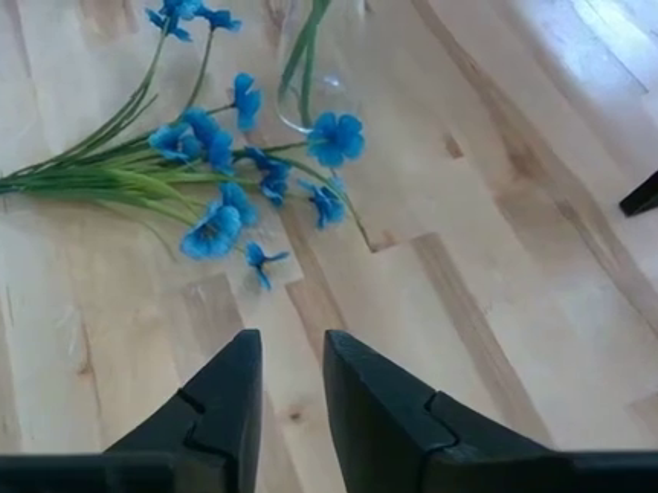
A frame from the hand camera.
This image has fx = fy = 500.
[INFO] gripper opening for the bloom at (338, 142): 0.04 m
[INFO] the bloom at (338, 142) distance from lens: 0.32 m
